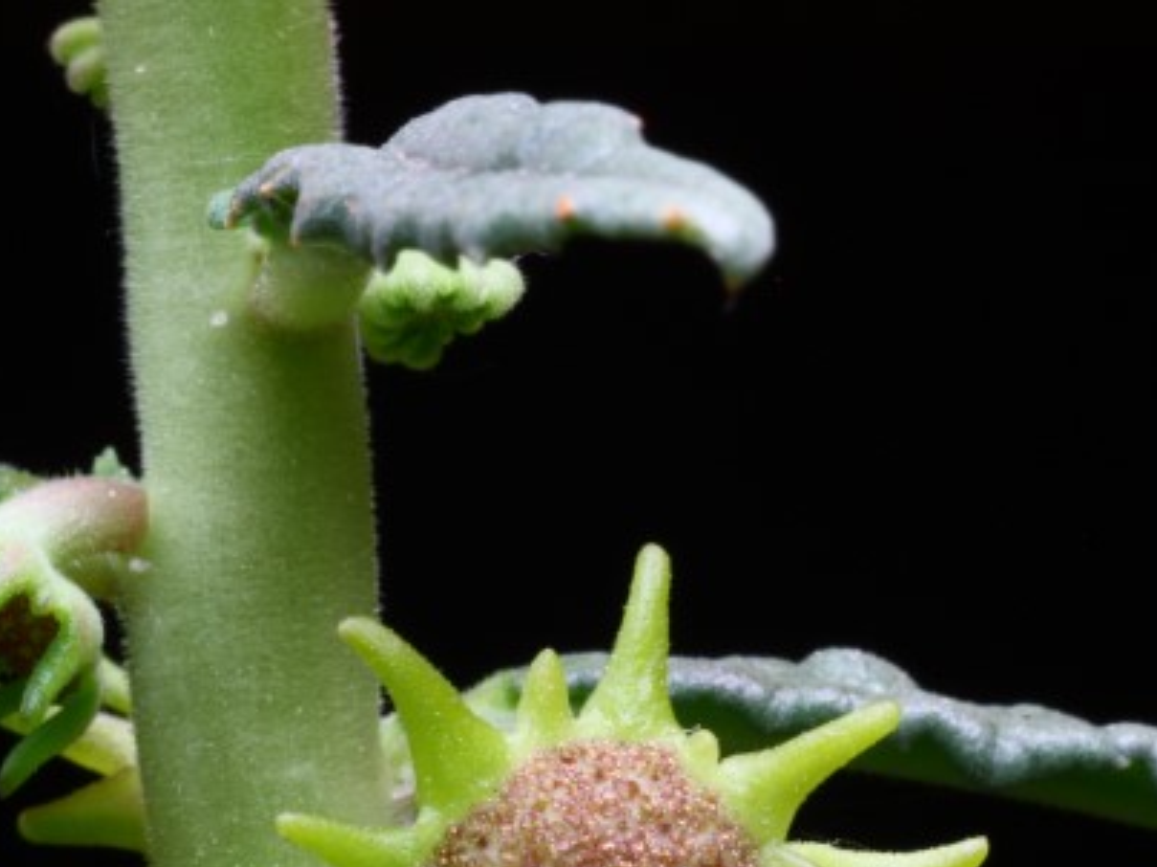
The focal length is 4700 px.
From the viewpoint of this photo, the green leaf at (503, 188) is 127 mm away.
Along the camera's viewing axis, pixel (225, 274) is 155 mm out.
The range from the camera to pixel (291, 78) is 154 mm.
